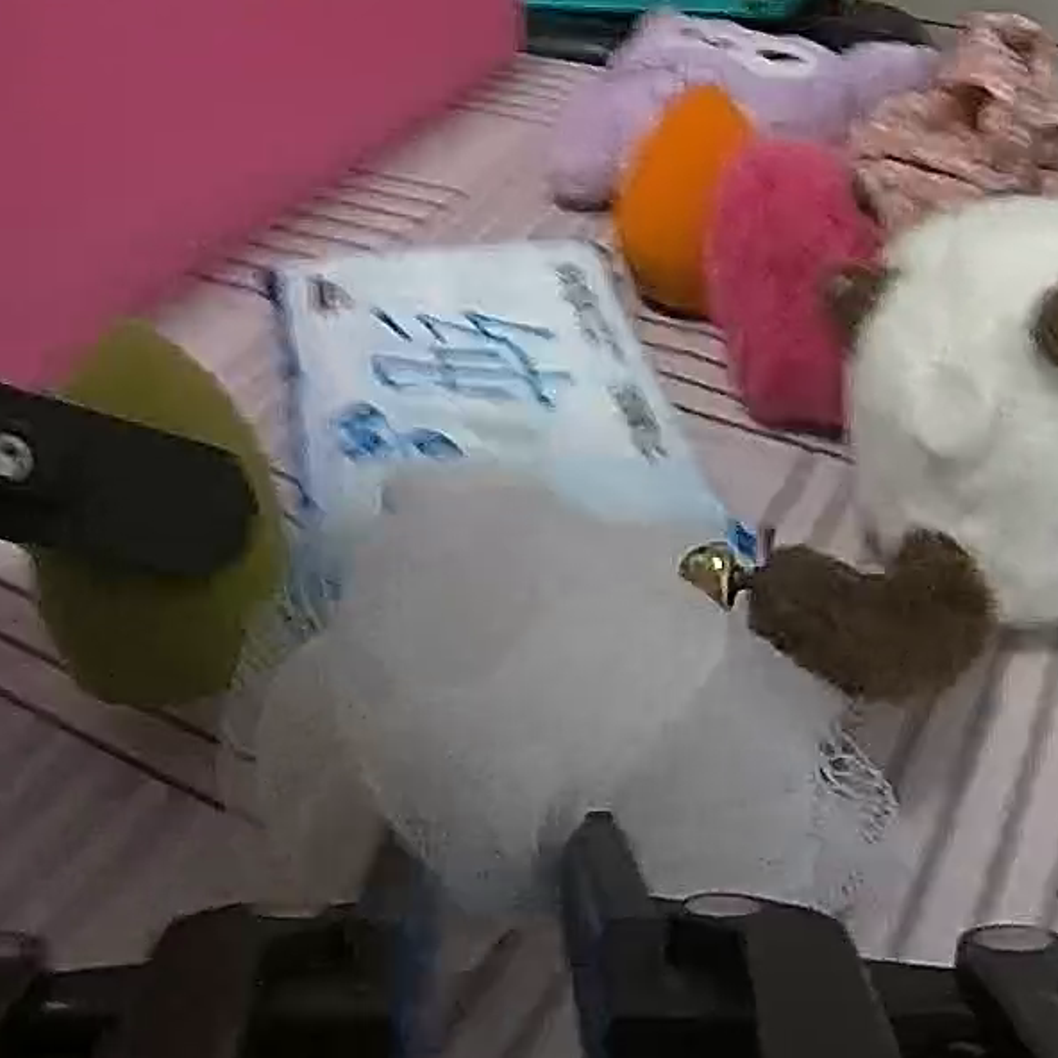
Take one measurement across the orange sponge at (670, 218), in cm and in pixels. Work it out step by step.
Real size ≈ 5.3 cm
Edge pixels: (649, 301), (706, 87)
Apparent size = √((706 − 649)² + (301 − 87)²) = 221 px
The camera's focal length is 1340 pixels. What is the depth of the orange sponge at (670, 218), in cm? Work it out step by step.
Depth = focal length × real size / apparent size = 1340 × 5.3 / 221 = 32.1 cm
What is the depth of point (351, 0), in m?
0.350
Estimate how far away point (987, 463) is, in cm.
20.9
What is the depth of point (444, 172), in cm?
39.1
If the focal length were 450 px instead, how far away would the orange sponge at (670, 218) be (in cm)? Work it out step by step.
Depth = focal length × real size / apparent size = 450 × 5.3 / 221 = 10.8 cm
